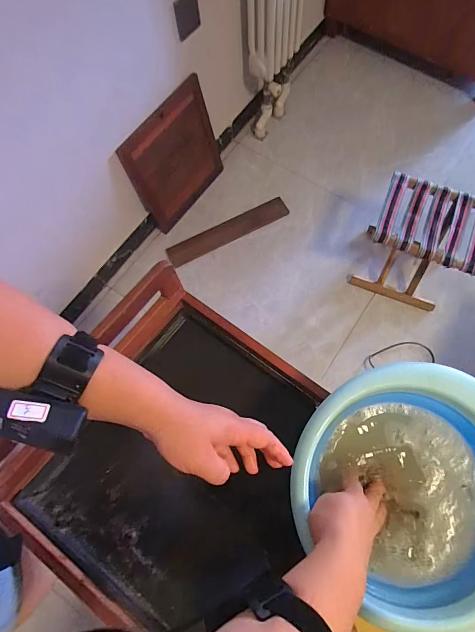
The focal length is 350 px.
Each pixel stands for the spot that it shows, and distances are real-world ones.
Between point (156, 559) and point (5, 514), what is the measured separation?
0.210m

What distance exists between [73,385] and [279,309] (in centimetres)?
100.6

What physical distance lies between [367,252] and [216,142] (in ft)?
2.394

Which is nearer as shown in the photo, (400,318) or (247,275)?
(400,318)

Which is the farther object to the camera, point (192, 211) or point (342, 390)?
point (192, 211)

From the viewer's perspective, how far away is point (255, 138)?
151.0 centimetres

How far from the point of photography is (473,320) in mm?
1205

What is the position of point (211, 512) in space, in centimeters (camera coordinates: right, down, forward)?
(-3.6, 28.9, 50.3)

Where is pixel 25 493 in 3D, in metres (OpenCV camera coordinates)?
(-0.293, 0.251, 0.503)

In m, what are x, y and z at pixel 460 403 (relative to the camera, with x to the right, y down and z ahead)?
(0.274, 0.107, 0.406)

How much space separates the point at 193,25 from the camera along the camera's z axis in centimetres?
103.6

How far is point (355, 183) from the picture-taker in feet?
4.589

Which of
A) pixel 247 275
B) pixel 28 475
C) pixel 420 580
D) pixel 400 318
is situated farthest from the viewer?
pixel 247 275

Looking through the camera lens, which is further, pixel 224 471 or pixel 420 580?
pixel 420 580

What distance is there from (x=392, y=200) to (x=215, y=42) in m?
0.761

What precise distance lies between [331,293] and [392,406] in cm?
83.8

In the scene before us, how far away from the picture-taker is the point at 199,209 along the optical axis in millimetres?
1382

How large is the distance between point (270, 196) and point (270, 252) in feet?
0.763

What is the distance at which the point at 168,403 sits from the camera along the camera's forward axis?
1.032 feet

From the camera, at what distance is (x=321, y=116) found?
1.526 metres

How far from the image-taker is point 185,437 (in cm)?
31.0

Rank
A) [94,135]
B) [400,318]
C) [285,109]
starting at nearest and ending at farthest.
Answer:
[94,135]
[400,318]
[285,109]

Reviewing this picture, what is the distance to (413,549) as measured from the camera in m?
0.390
